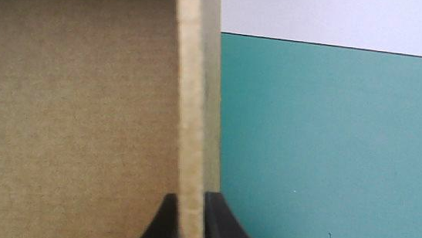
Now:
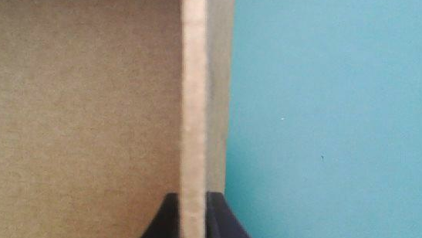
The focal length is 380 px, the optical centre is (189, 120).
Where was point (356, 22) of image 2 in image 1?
[372, 105]
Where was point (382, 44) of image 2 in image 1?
[396, 129]
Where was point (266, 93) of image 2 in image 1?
[280, 163]
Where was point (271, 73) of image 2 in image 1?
[287, 145]
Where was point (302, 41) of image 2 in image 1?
[319, 118]
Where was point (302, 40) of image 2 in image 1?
[319, 118]
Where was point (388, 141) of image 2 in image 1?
[395, 224]
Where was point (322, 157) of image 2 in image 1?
[327, 232]
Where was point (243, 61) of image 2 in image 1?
[262, 131]
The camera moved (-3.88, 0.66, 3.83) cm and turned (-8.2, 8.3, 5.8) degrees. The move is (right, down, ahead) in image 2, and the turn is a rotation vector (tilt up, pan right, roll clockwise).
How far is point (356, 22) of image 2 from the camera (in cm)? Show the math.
In image 1: (372, 105)
Lens distortion: small
Without the rotation = (372, 105) rotated by (8.2, -8.3, -5.8) degrees = (306, 37)
Disparity in x = 306 - 356 = -50 px
Pixels from centre = 306 - 189 = 117 px
Depth = (focal length * move right - pixels from centre * move ahead) / disparity = (380 * (-3.88) - 117 * 3.83) / (-50) = (-1474.4 - 448.11) / (-50) = -1922.51 / (-50) = 38.5 cm
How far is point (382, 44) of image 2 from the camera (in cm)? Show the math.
In image 1: (396, 129)
Lens distortion: small
Without the rotation = (396, 129) rotated by (8.2, -8.3, -5.8) degrees = (328, 58)
Disparity in x = 328 - 382 = -54 px
Pixels from centre = 328 - 189 = 139 px
Depth = (focal length * move right - pixels from centre * move ahead) / disparity = (380 * (-3.88) - 139 * 3.83) / (-54) = (-1474.4 - 532.37) / (-54) = -2006.77 / (-54) = 37.2 cm
